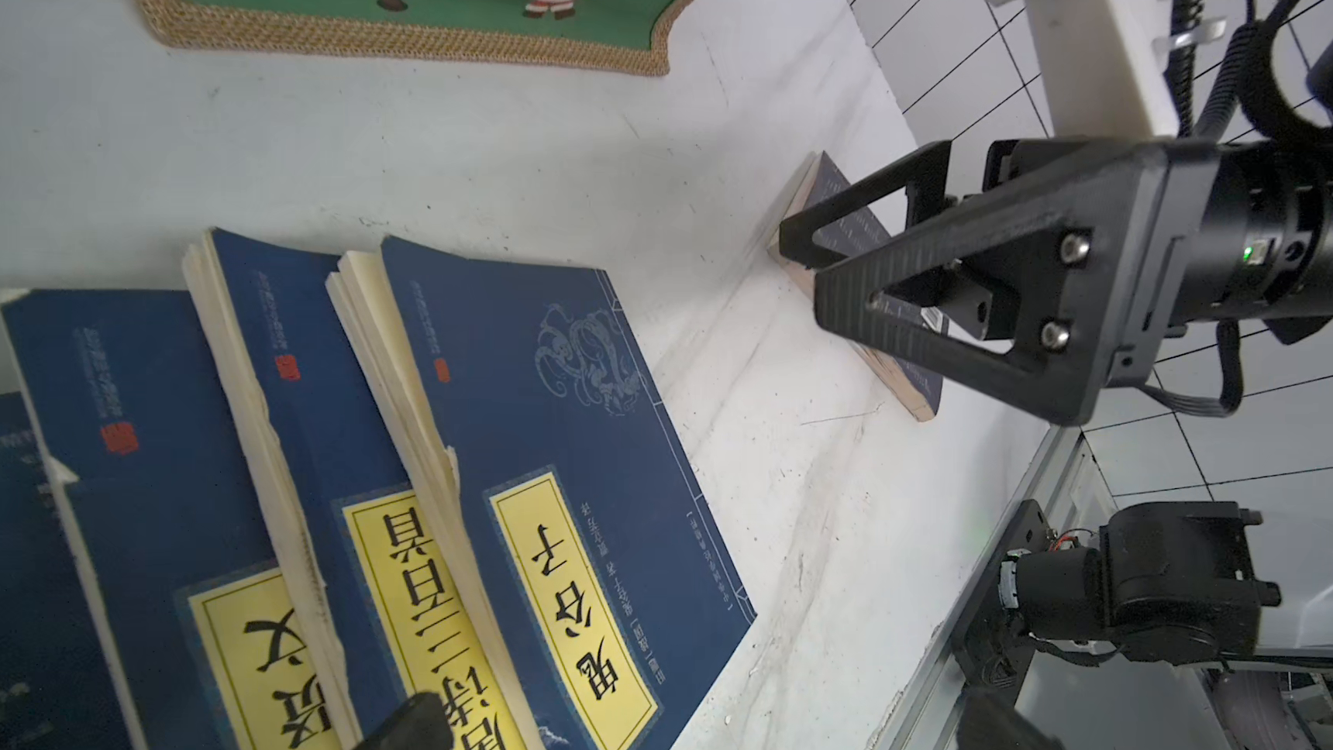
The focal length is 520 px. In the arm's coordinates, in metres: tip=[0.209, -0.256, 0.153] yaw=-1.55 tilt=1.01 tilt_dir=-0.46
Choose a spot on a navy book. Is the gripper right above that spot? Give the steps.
Navy book: pixel (618, 596)
Where the gripper would land: (525, 685)
Error right in the image ≈ 0.038 m
Error up in the image ≈ 0.027 m
Image right, in the arm's axes = (cos(yaw), sin(yaw)) = (cos(-1.55), sin(-1.55)) = (0.021, -1.000)
Image up, in the arm's axes = (-sin(yaw), cos(yaw)) = (1.000, 0.021)
Move = error right × image right + error up × image up = 0.038 × (0.021, -1.000) + 0.027 × (1.000, 0.021) = (0.028, -0.037) m
New position = tip + move = (0.209, -0.256) + (0.028, -0.037) = (0.237, -0.293) m
Length of the move = √(0.028² + (-0.037)²) = 0.046 m
Lined up (within 0.02 m)? 0.046 ≥ 0.02, so no
